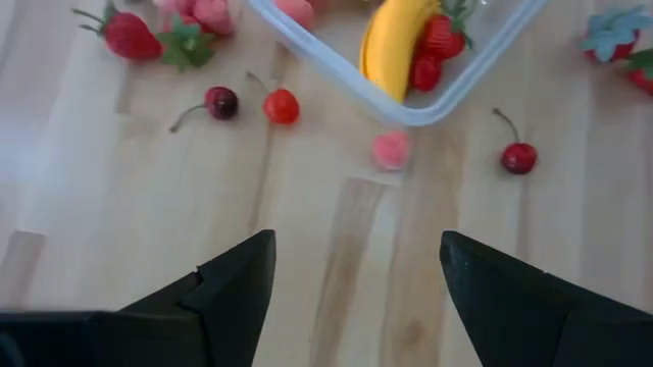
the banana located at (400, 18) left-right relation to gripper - Right
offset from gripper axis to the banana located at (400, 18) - Right by 4cm and up by 9cm
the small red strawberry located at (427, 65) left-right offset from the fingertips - Right by 6cm
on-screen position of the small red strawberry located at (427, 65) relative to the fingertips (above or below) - Above
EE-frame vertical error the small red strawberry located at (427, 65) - Up by 6cm
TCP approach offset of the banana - 15cm
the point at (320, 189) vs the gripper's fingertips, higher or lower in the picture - Higher
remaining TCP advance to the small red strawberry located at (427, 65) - 15cm
